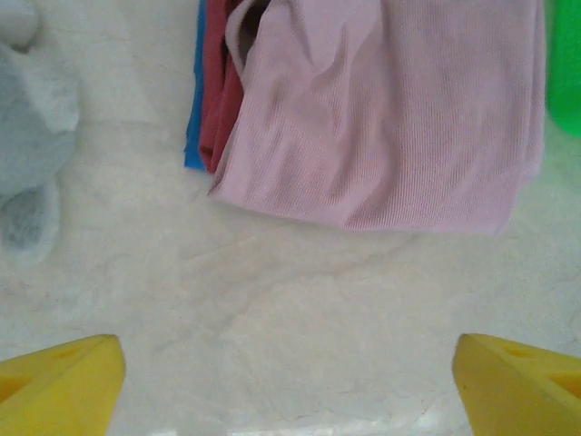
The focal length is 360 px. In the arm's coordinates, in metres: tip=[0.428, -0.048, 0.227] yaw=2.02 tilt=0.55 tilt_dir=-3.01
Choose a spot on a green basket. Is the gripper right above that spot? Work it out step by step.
Green basket: pixel (557, 70)
Where the gripper would land: (239, 277)
Gap right in the picture ≈ 0.296 m
Gap up in the picture ≈ 0.187 m
Picture right, in the arm's axes = (cos(yaw), sin(yaw)) = (cos(2.02), sin(2.02)) = (-0.434, 0.901)
Picture up, in the arm's axes = (-sin(yaw), cos(yaw)) = (-0.901, -0.434)
Move = gap right × picture right + gap up × picture up = 0.296 × (-0.434, 0.901) + 0.187 × (-0.901, -0.434) = (-0.297, 0.186) m
New position = tip + move = (0.428, -0.048) + (-0.297, 0.186) = (0.131, 0.138) m
Distance to move = √((-0.297)² + 0.186²) = 0.350 m
Lined up (within 0.02 m)? 0.350 ≥ 0.02, so no
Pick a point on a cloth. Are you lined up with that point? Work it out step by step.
Cloth: pixel (392, 113)
Where the gripper would land: (239, 277)
Gap right in the picture ≈ 0.093 m
Gap up in the picture ≈ 0.110 m
Picture right, in the arm's axes = (cos(yaw), sin(yaw)) = (cos(2.02), sin(2.02)) = (-0.434, 0.901)
Picture up, in the arm's axes = (-sin(yaw), cos(yaw)) = (-0.901, -0.434)
Move = gap right × picture right + gap up × picture up = 0.093 × (-0.434, 0.901) + 0.110 × (-0.901, -0.434) = (-0.139, 0.036) m
New position = tip + move = (0.428, -0.048) + (-0.139, 0.036) = (0.289, -0.012) m
Distance to move = √((-0.139)² + 0.036²) = 0.144 m
Lined up (within 0.02 m)? 0.144 ≥ 0.02, so no
